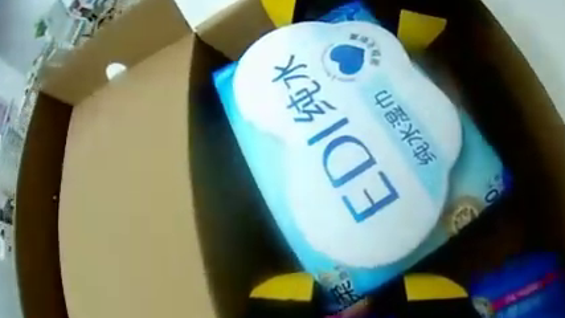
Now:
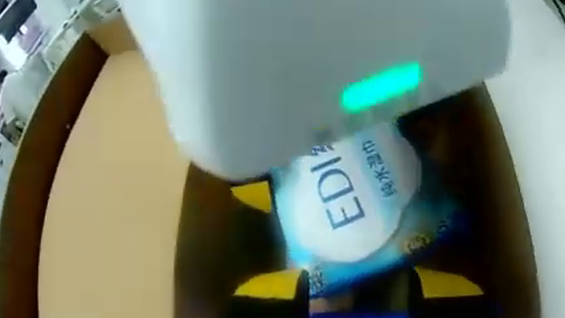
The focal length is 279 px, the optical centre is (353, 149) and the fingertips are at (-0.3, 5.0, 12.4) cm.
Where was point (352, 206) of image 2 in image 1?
[378, 185]
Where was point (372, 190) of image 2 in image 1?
[402, 157]
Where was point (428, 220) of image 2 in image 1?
[475, 187]
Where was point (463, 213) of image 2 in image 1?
[508, 173]
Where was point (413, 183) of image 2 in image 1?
[454, 141]
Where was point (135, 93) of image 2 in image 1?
[113, 127]
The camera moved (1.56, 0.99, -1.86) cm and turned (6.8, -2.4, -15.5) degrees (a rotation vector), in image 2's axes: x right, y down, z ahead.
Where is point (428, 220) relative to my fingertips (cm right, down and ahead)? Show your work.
Match in image 1: (475, 187)
Lens distortion: too large to triangulate
Depth by eye ≈ 13.3 cm
Right of the camera ≈ 3.7 cm
Down from the camera ≈ 3.6 cm
From the fingertips = (right, down, depth) - fingertips = (3.7, 3.6, 13.3) - (-0.3, 5.0, 12.4) = (4.0, -1.4, 0.9) cm
Would the fingertips close on that exact spot? maybe
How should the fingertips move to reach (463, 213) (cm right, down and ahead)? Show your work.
Match in image 1: (508, 173)
Lens distortion: too large to triangulate
Depth by eye ≈ 13.7 cm
Right of the camera ≈ 5.8 cm
Down from the camera ≈ 3.4 cm
From the fingertips = (right, down, depth) - fingertips = (5.8, 3.4, 13.7) - (-0.3, 5.0, 12.4) = (6.1, -1.6, 1.3) cm
Would the fingertips close on that exact spot? no
